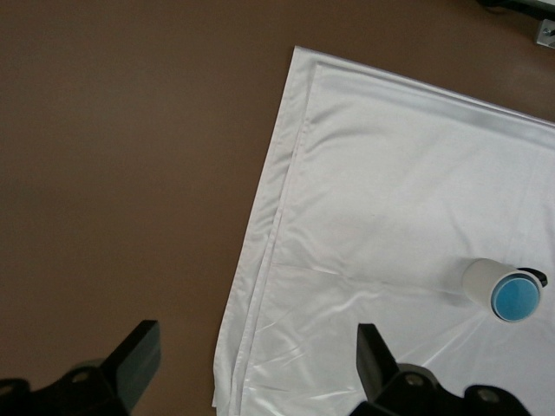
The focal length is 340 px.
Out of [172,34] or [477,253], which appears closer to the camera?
[172,34]

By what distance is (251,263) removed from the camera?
1.990ft

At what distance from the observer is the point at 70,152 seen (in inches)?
22.11

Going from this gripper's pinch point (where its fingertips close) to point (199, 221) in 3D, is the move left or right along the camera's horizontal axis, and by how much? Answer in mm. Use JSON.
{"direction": "left", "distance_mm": 132}

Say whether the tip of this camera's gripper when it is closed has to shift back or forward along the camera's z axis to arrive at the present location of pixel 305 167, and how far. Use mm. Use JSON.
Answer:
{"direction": "forward", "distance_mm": 424}

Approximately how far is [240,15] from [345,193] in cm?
34.7

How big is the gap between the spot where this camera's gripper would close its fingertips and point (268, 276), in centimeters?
45.0

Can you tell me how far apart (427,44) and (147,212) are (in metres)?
0.562

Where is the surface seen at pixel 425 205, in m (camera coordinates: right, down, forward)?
(0.265, -0.011, 0.611)

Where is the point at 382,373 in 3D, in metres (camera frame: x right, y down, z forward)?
(0.035, 0.055, 0.114)

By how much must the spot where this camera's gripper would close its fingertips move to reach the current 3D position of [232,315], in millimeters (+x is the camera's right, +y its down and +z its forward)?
(-77, 129, 452)

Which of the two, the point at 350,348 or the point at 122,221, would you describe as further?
the point at 350,348

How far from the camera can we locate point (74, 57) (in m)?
0.541

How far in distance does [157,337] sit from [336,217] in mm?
484

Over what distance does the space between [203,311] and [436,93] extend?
56.9cm

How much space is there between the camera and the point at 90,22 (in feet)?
1.756

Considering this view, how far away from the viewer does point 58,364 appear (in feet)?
1.998

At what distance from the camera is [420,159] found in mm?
598

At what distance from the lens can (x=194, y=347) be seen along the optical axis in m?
0.621

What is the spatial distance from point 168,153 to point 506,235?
0.635 metres

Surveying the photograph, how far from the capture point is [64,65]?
0.542m

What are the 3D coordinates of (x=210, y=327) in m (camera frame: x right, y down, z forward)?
(-0.129, 0.213, 0.618)

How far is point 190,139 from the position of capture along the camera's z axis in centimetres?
57.2

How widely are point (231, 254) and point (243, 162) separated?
0.540ft

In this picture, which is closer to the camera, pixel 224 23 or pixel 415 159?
pixel 224 23
